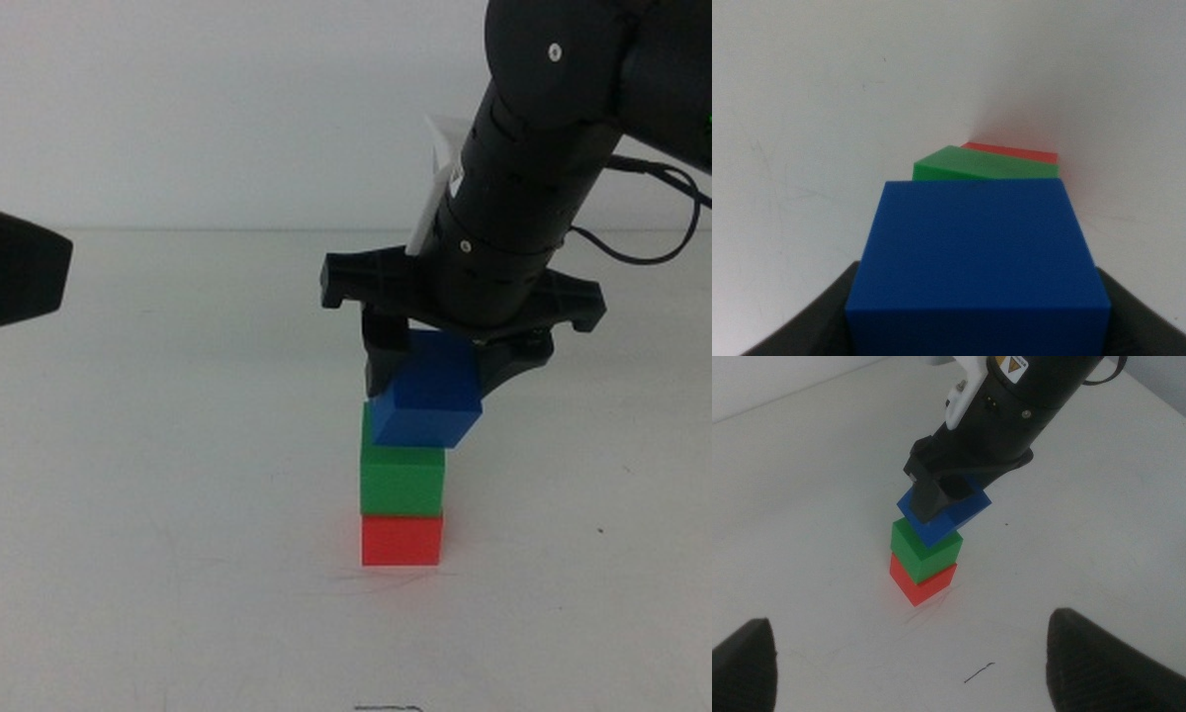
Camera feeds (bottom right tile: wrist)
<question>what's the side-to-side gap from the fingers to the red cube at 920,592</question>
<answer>Around 17 mm right.</answer>
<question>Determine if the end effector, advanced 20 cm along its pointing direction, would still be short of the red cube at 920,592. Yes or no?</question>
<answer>Yes.</answer>
